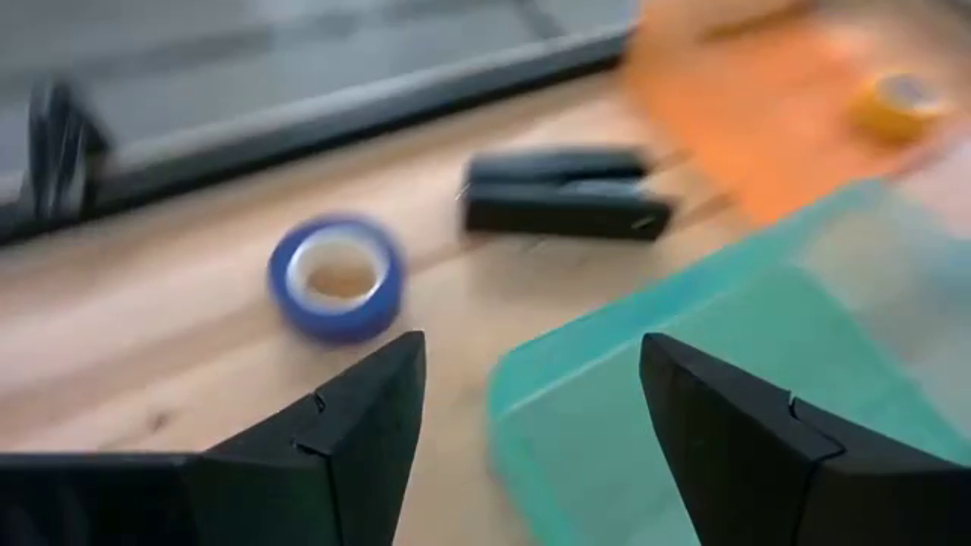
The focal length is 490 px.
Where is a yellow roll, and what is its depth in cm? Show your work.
Position in the image: (898, 108)
Edges: (870, 81), (923, 134)
Size in pixels = √((923 − 870)² + (134 − 81)²) = 75 px
Actual size ≈ 5.7 cm
Distance = focal length × actual size / size in pixels = 490 × 5.7 / 75 = 37.2 cm
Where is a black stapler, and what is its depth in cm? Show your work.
Position in the image: (557, 190)
Edges: (465, 184), (645, 194)
Size in pixels = √((645 − 465)² + (194 − 184)²) = 180 px
Actual size ≈ 10.3 cm
Distance = focal length × actual size / size in pixels = 490 × 10.3 / 180 = 28.0 cm
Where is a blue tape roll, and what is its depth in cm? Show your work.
Position in the image: (345, 319)
Edges: (269, 279), (402, 279)
Size in pixels = 402 − 269 = 133 px
Actual size ≈ 6.1 cm
Distance = focal length × actual size / size in pixels = 490 × 6.1 / 133 = 22.5 cm
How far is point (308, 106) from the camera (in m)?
0.301
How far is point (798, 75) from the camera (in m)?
0.402
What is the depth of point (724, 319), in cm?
28.0
